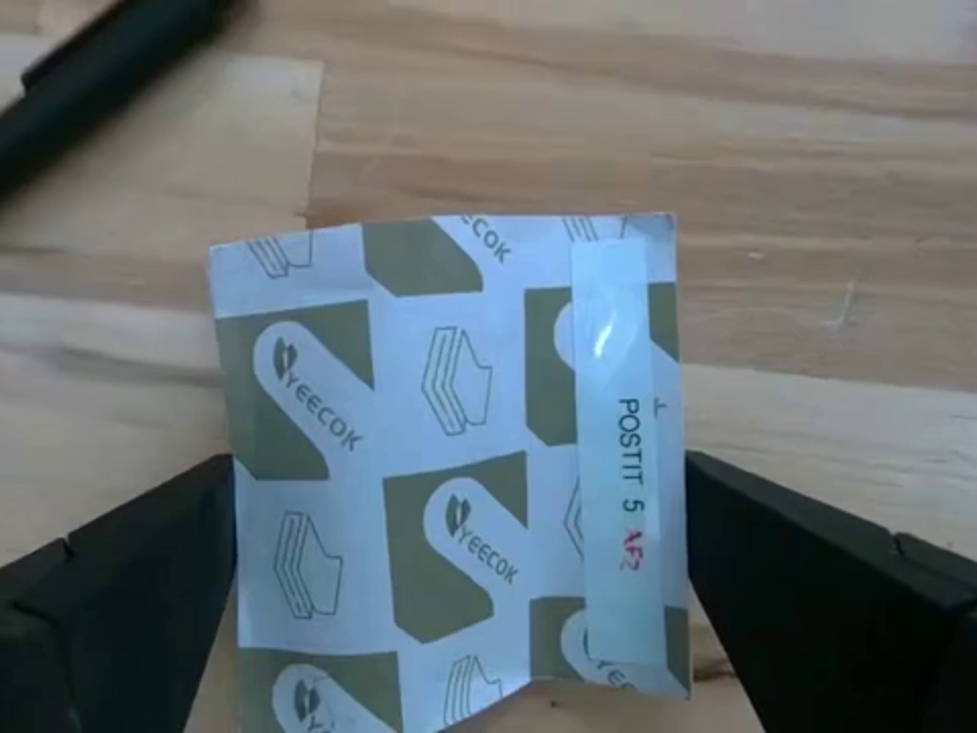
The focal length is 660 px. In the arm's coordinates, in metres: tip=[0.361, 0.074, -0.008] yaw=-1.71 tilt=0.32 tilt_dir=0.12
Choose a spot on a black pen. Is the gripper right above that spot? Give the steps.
Black pen: pixel (147, 31)
Where the gripper would land: (465, 481)
Offset right in the image ≈ -0.051 m
Offset up in the image ≈ 0.074 m
Image right, in the arm's axes = (cos(yaw), sin(yaw)) = (cos(-1.71), sin(-1.71)) = (-0.139, -0.990)
Image up, in the arm's axes = (-sin(yaw), cos(yaw)) = (0.990, -0.139)
Move = offset right * image right + offset up * image up = -0.051 * (-0.139, -0.990) + 0.074 * (0.990, -0.139) = (0.080, 0.040) m
New position = tip + move = (0.361, 0.074) + (0.080, 0.040) = (0.441, 0.114) m
Length of the move = sqrt(0.080^2 + 0.040^2) = 0.089 m
Lined up (within 0.02 m)? 0.089 >= 0.02, so no
